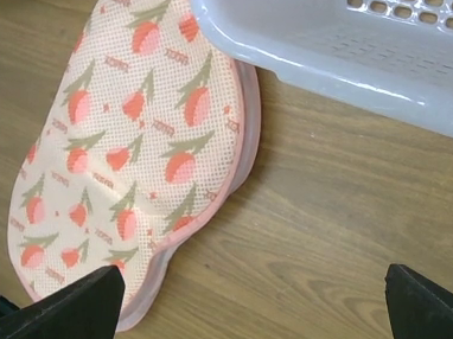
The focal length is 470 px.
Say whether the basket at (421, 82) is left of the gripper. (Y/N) N
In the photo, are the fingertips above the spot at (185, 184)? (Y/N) N
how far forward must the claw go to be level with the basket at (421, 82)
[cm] Around 8.8 cm
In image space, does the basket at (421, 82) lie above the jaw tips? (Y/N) Y
